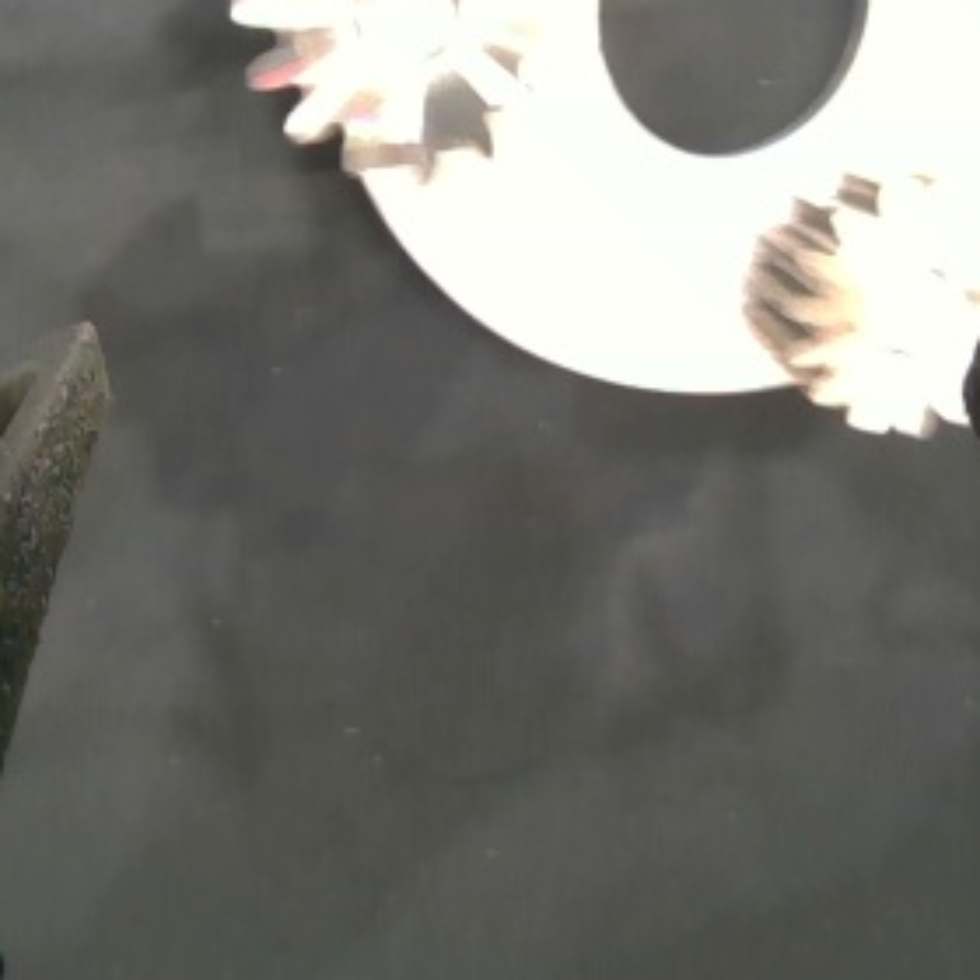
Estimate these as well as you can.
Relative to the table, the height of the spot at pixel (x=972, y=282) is 1.0 inches.
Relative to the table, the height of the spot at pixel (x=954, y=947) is 0.0 inches.
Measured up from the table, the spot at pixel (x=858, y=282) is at 0.8 inches.
